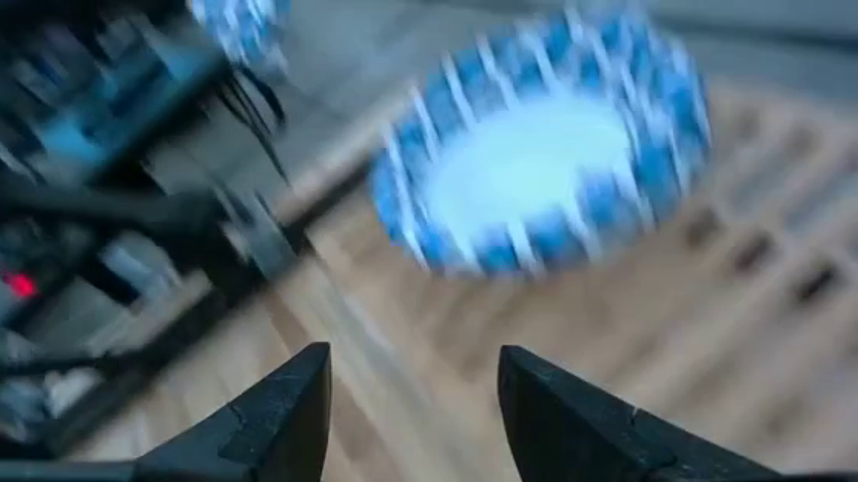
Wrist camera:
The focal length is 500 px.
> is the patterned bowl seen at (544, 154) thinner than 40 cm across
Yep
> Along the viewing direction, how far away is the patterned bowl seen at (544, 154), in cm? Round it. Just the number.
29
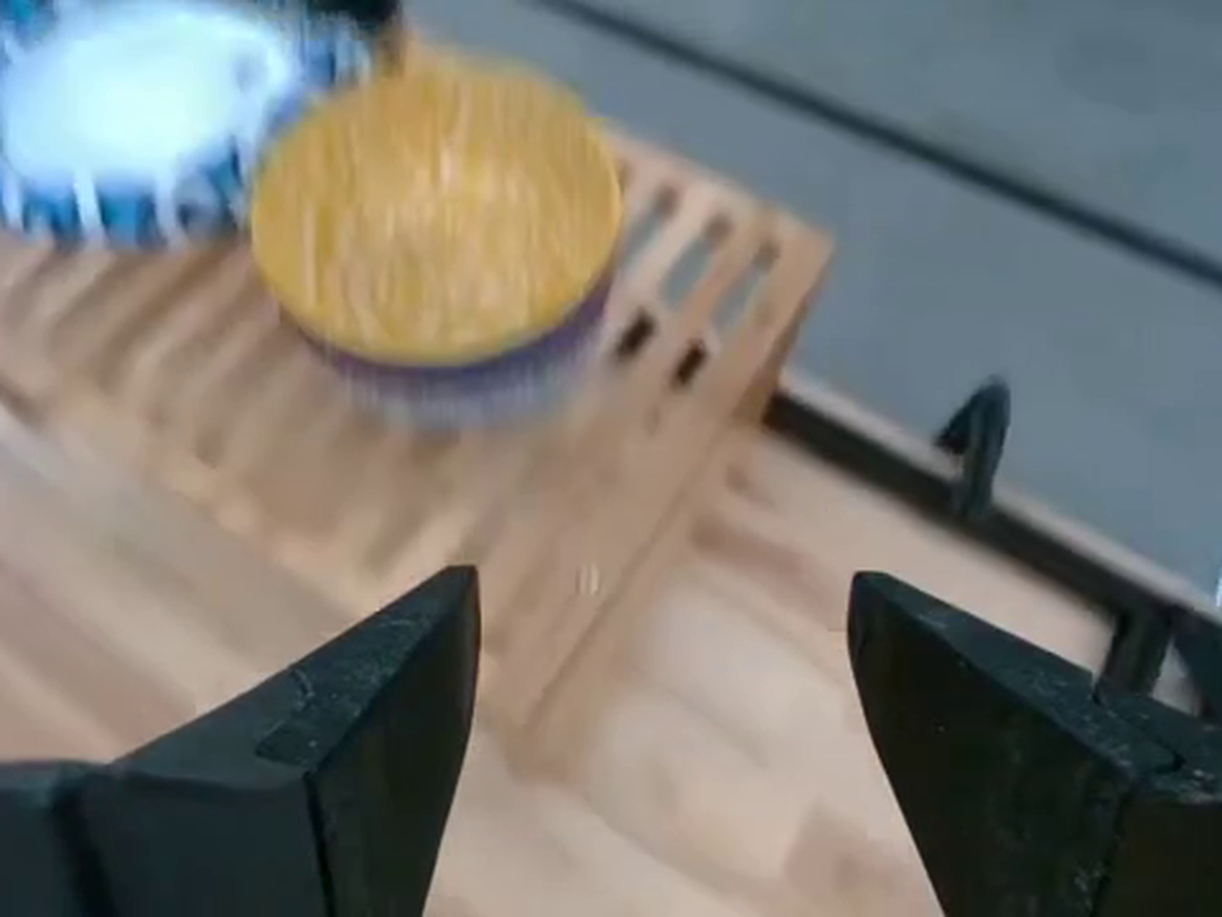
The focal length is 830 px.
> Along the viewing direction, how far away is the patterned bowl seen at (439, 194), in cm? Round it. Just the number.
28
